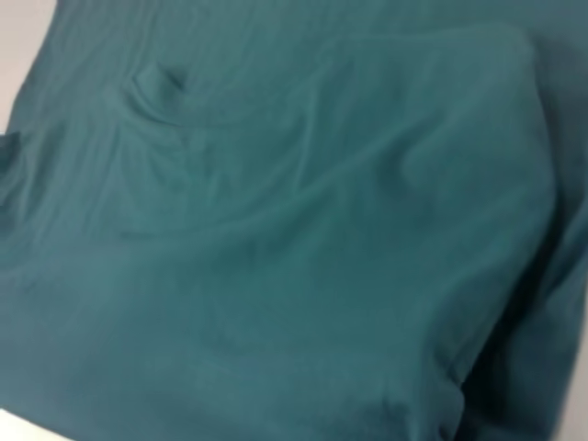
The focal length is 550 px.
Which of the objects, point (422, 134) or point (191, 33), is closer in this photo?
point (422, 134)

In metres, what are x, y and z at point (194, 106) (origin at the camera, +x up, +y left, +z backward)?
(0.081, 0.073, -0.387)

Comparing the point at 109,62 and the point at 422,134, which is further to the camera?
the point at 109,62

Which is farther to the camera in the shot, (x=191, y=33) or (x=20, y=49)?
(x=20, y=49)

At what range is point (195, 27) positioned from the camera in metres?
0.424

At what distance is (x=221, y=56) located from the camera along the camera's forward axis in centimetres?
39.0

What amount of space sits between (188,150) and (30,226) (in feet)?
0.564

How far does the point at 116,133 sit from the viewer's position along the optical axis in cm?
42.9

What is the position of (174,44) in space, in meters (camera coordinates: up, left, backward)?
(0.137, 0.096, -0.431)

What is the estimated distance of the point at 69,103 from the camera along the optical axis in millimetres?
494

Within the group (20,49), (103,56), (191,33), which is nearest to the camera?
(191,33)

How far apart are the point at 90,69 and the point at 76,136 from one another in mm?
71

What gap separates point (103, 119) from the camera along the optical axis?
0.448 meters

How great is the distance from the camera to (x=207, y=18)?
0.418 metres

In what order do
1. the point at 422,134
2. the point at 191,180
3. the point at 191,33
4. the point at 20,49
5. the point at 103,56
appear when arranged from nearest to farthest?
the point at 422,134 < the point at 191,180 < the point at 191,33 < the point at 103,56 < the point at 20,49

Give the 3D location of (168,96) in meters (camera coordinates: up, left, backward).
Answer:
(0.093, 0.096, -0.408)

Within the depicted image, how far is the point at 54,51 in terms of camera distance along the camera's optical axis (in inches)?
21.67

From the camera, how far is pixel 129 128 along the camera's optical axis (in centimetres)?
41.9

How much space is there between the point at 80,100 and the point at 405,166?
0.332 meters

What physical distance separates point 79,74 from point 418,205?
0.372 metres

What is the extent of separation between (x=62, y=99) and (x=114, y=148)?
122 millimetres

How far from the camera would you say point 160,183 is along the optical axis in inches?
14.81

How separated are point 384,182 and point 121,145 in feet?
0.757
